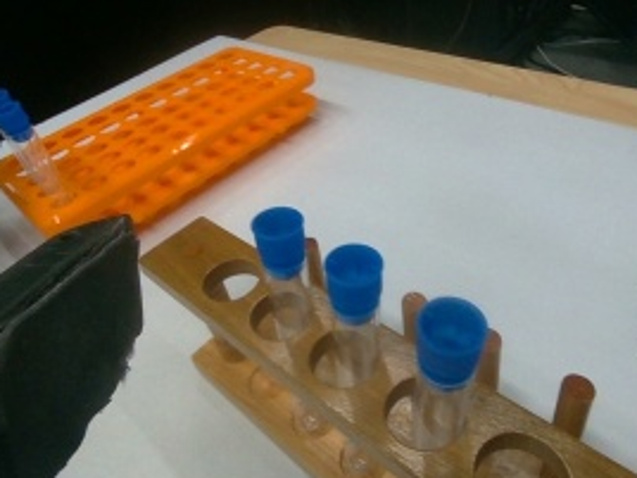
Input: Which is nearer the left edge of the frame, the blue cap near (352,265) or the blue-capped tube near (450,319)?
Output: the blue cap
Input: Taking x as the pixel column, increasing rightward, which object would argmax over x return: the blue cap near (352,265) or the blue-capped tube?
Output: the blue-capped tube
